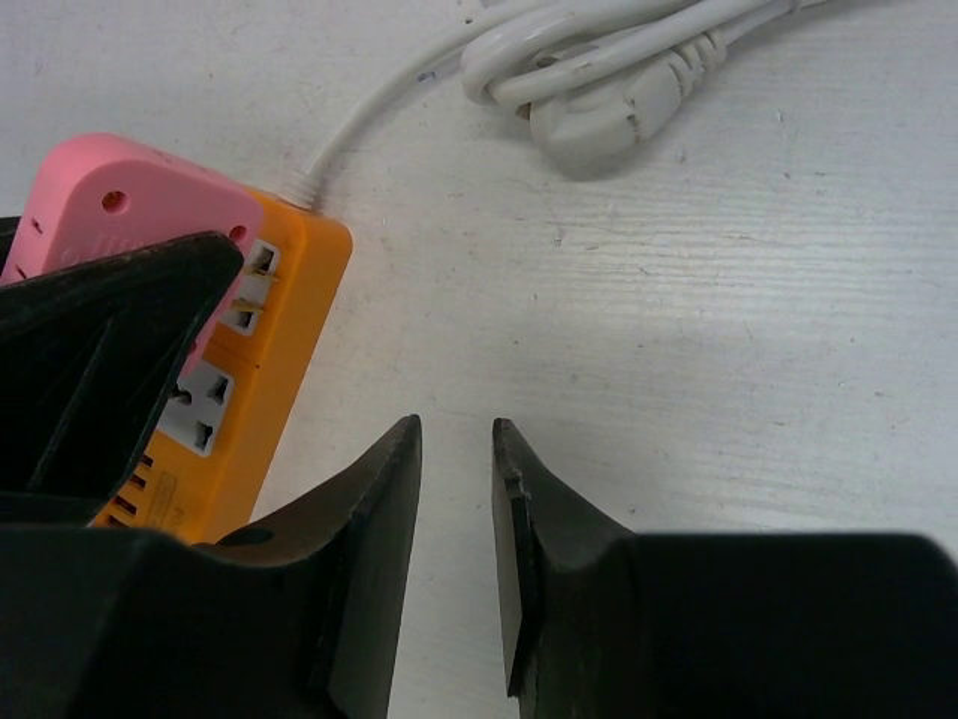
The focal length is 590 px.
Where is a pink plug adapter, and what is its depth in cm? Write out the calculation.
Position in the image: (108, 195)
Edges: (118, 137), (131, 250)
Apparent span = √((131 − 118)² + (250 − 137)²) = 114 px
Real span ≈ 2.7 cm
Distance from the camera = focal length × real span / apparent span = 590 × 2.7 / 114 = 14.0 cm
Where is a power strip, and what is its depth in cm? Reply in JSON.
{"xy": [195, 486], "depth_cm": 22.0}
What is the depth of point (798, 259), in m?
0.182
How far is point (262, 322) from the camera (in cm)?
20.6
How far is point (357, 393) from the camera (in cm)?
23.1
